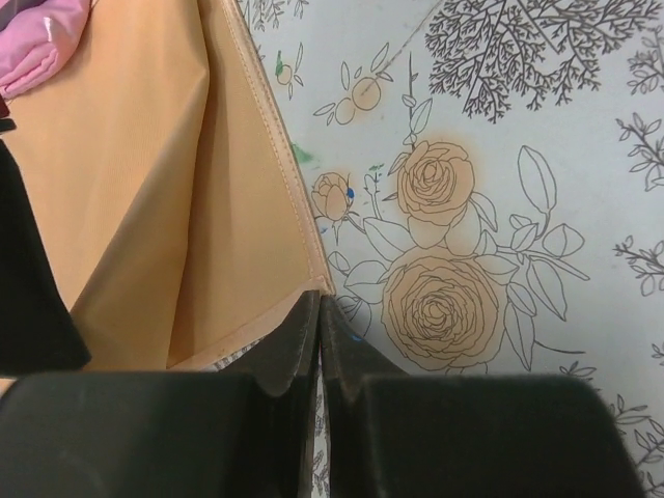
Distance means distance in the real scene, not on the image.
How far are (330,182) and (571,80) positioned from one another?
0.08 m

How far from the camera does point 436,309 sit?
13.1cm

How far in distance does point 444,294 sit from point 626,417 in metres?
0.06

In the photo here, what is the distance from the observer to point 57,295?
137 millimetres

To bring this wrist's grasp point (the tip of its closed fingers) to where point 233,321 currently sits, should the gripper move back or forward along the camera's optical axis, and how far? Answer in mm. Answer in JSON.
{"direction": "forward", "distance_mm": 31}

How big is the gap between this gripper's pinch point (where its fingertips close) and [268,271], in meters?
0.03

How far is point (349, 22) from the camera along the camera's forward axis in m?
0.15

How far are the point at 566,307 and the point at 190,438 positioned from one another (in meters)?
0.11

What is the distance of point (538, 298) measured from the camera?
11.4cm

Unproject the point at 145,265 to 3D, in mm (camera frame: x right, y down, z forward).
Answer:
(-75, 5, 170)

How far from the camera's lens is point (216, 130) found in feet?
0.62

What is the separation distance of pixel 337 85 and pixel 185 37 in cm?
9.1

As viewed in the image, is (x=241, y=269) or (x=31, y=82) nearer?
(x=241, y=269)

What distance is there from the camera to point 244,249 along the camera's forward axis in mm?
178

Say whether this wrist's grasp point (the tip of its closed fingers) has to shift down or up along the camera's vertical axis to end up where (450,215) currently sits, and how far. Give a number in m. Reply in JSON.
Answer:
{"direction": "up", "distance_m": 0.030}

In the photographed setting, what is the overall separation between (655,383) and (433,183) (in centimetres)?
7.9

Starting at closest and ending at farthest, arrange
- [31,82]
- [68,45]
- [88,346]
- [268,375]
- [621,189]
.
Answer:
[268,375] < [621,189] < [88,346] < [68,45] < [31,82]

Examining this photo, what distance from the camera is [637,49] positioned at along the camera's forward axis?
0.10m

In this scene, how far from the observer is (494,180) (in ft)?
0.40

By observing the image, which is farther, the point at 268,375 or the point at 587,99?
the point at 587,99

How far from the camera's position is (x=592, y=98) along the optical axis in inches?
4.26

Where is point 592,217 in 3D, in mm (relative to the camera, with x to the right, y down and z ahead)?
(72, -9, 107)

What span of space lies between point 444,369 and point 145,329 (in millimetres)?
122

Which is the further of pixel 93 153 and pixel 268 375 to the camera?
pixel 93 153

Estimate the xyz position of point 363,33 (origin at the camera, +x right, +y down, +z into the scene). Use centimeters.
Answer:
(1.5, -8.0, 14.8)

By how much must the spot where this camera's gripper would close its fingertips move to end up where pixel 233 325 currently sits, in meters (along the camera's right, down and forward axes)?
(-0.039, 0.014, 0.031)

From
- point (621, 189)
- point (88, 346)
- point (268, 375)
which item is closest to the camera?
point (268, 375)
